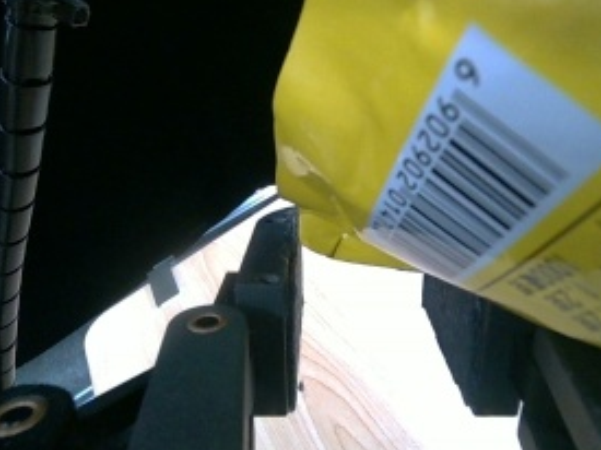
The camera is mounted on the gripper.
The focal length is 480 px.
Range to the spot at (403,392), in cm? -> About 25.9 cm
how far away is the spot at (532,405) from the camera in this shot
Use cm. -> About 7.2 cm
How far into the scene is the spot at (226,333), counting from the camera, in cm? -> About 6.8 cm
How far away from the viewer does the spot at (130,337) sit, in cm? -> About 37.1 cm
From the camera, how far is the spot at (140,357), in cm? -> About 35.2 cm
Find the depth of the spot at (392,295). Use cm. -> About 30.8 cm
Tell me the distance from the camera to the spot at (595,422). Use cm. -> About 5.2 cm
